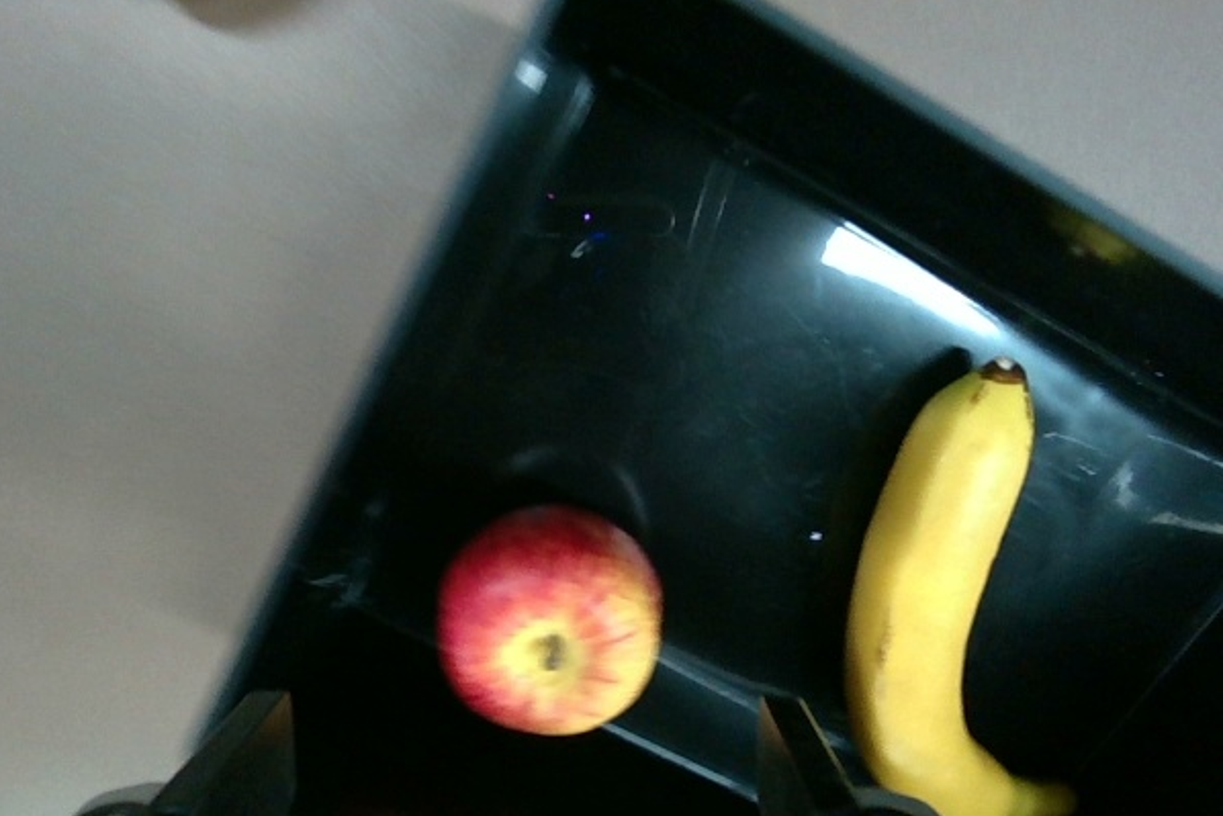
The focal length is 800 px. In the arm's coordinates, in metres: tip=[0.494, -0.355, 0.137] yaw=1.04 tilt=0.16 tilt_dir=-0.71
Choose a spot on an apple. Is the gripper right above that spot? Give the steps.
Apple: pixel (551, 620)
Going straight down, the gripper lands at: (547, 584)
Offset right in the image ≈ 0.001 m
Offset up in the image ≈ -0.011 m
Image right, in the arm's axes = (cos(yaw), sin(yaw)) = (cos(1.04), sin(1.04)) = (0.506, 0.862)
Image up, in the arm's axes = (-sin(yaw), cos(yaw)) = (-0.862, 0.506)
Move = offset right · image right + offset up · image up = 0.001 · (0.506, 0.862) + (-0.011) · (-0.862, 0.506) = (0.010, -0.005) m
Goal = tip + move = (0.494, -0.355) + (0.010, -0.005) = (0.504, -0.360) m
Length of the move = √(0.010² + (-0.005)²) = 0.011 m
Lined up (within 0.02 m)? 0.011 < 0.02, so yes
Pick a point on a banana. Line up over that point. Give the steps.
Banana: pixel (933, 575)
Going straight down, the gripper lands at: (547, 584)
Offset right in the image ≈ 0.125 m
Offset up in the image ≈ -0.010 m
Image right, in the arm's axes = (cos(yaw), sin(yaw)) = (cos(1.04), sin(1.04)) = (0.506, 0.862)
Image up, in the arm's axes = (-sin(yaw), cos(yaw)) = (-0.862, 0.506)
Move = offset right · image right + offset up · image up = 0.125 · (0.506, 0.862) + (-0.010) · (-0.862, 0.506) = (0.072, 0.103) m
Goal = tip + move = (0.494, -0.355) + (0.072, 0.103) = (0.566, -0.252) m
Length of the move = √(0.072² + 0.103²) = 0.126 m
Lined up before moving (within 0.02 m)? 0.126 ≥ 0.02, so no
